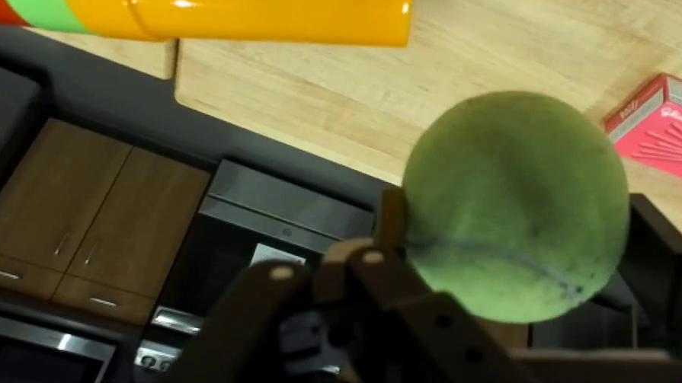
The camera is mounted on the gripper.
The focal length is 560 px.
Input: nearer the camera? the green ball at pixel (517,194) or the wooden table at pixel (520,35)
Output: the green ball
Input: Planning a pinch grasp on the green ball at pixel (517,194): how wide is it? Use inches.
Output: 2.3 inches
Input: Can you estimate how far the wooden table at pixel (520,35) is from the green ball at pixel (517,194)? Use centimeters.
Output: 20.8 centimeters
